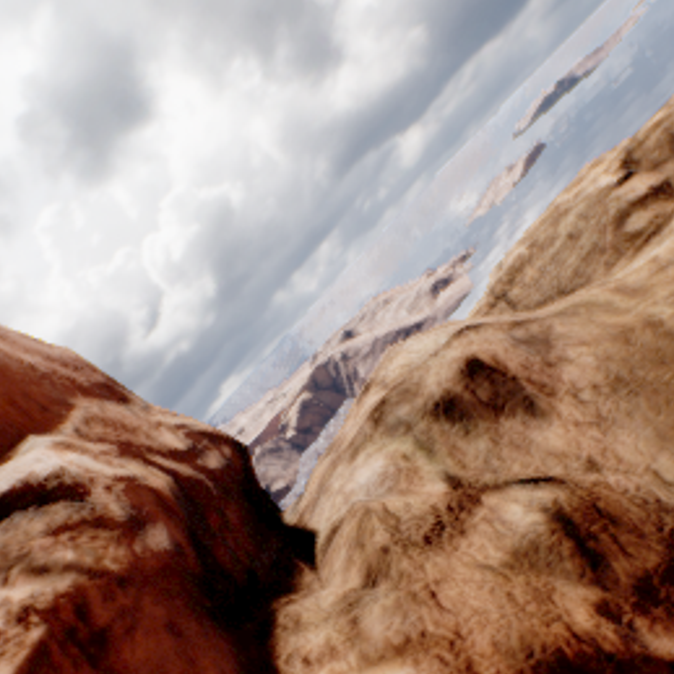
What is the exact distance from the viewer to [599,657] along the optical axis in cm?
408

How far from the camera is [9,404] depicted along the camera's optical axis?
20.0 ft

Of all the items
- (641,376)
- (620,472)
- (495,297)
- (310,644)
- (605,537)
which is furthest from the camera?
(495,297)

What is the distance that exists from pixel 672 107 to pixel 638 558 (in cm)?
681

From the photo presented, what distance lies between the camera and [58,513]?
454 centimetres

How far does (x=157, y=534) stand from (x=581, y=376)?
3.61 meters

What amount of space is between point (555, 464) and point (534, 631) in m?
1.91

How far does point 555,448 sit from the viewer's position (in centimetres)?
611

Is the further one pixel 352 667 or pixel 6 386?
pixel 6 386

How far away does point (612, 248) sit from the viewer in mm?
9204

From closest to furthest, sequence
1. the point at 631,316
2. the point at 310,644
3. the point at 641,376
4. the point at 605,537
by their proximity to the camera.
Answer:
the point at 310,644 < the point at 605,537 < the point at 641,376 < the point at 631,316

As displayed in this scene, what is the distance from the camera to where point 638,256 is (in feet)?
27.9

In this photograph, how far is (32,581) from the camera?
13.2 feet

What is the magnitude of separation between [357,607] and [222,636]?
0.87 metres

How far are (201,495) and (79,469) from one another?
109cm

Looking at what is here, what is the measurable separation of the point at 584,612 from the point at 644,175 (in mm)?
6328

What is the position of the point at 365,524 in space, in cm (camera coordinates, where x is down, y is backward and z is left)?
(130, -553, -20)

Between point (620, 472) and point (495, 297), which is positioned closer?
point (620, 472)

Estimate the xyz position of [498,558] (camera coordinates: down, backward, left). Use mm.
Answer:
(1387, -4978, -1005)

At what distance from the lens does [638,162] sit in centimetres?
985

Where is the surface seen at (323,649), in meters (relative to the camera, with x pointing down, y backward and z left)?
(1.72, -4.33, 0.07)

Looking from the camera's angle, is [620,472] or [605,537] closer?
[605,537]

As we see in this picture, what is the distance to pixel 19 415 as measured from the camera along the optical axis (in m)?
6.03
